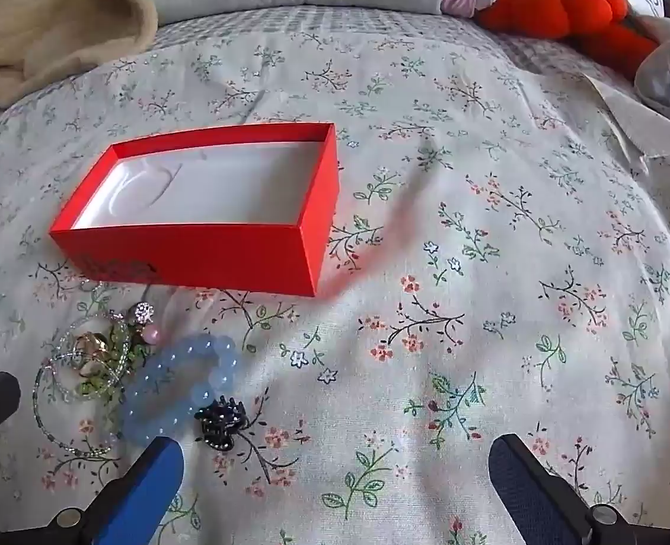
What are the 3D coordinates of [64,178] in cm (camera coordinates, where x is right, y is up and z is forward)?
(-28.8, 11.5, 30.9)

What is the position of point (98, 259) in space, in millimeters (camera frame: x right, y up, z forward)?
(-155, 15, 205)

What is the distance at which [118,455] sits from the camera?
155mm

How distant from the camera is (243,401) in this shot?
17.2 cm

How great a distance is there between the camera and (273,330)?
19.0 cm

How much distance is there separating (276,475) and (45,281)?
0.237 metres

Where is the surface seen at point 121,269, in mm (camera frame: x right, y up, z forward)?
(-140, 7, 212)

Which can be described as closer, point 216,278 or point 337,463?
point 337,463

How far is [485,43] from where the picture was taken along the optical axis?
1.543ft

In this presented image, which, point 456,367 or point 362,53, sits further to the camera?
point 362,53

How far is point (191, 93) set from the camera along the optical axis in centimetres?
40.0

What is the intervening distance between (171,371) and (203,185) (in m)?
0.117

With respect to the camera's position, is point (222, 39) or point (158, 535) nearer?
point (158, 535)

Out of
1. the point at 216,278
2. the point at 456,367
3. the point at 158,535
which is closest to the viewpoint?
the point at 158,535

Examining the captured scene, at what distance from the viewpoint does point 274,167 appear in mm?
217

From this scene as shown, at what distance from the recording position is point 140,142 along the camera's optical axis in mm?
235

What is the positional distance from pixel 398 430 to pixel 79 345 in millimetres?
207

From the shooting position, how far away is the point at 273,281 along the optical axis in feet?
0.653

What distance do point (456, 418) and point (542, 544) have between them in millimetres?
107

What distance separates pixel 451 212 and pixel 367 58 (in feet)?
0.892

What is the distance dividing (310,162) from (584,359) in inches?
7.95

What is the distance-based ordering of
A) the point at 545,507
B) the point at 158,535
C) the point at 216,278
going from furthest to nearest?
1. the point at 216,278
2. the point at 158,535
3. the point at 545,507

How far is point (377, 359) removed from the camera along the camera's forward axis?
184 mm
